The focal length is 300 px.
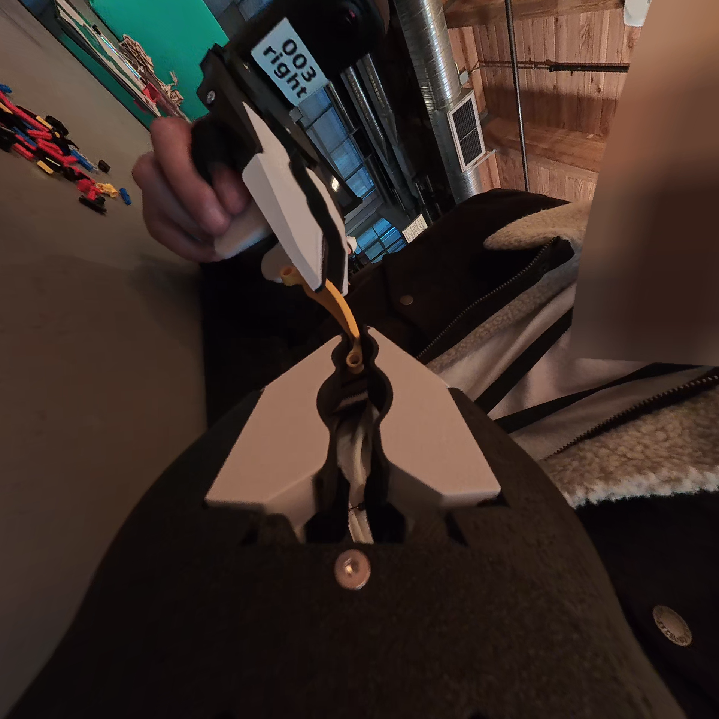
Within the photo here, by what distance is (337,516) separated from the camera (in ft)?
0.666

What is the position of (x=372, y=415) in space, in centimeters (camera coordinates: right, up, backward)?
(1.3, -5.8, -31.3)

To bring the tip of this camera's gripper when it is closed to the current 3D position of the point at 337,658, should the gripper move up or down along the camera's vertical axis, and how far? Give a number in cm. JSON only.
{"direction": "down", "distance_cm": 5.5}

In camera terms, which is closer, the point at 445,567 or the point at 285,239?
the point at 445,567

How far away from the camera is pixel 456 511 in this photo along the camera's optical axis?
0.205ft

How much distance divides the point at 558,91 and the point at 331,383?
4332mm

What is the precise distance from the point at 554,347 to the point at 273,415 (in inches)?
10.89

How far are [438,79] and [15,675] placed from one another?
4.219 meters

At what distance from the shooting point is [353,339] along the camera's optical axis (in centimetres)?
13.4

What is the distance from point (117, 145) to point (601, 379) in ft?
1.853

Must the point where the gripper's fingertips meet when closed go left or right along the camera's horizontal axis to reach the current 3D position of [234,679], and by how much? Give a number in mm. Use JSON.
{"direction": "left", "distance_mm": 16}

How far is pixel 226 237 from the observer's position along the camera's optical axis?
0.531 ft

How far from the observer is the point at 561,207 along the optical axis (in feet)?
1.000

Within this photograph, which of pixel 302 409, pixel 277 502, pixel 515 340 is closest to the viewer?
pixel 277 502

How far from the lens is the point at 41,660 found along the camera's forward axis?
0.082 meters

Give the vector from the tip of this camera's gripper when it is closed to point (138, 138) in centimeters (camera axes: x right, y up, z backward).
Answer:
(-32.6, 31.2, -29.3)

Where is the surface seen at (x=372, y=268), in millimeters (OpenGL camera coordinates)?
(17, 122, -404)

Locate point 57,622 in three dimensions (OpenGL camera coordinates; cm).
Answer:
(-8.9, -7.7, -8.9)

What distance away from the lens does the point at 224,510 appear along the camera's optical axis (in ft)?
0.204

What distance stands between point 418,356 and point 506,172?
5177 mm

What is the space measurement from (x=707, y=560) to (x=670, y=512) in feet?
0.080

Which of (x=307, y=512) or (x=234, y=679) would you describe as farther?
(x=307, y=512)

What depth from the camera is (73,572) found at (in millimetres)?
98

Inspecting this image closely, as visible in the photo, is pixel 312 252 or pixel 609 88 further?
pixel 609 88

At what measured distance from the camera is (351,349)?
131 millimetres

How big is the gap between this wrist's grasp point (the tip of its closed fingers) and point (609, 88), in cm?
391.5

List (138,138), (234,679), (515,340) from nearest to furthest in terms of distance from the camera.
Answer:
(234,679)
(515,340)
(138,138)
